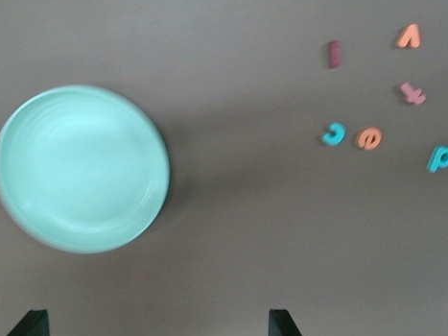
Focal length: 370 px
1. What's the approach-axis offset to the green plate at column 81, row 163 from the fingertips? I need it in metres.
Approximately 0.285 m
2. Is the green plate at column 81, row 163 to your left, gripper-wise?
Yes
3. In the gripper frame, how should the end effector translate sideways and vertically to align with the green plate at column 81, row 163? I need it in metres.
0.112 m to the left, then 0.053 m up
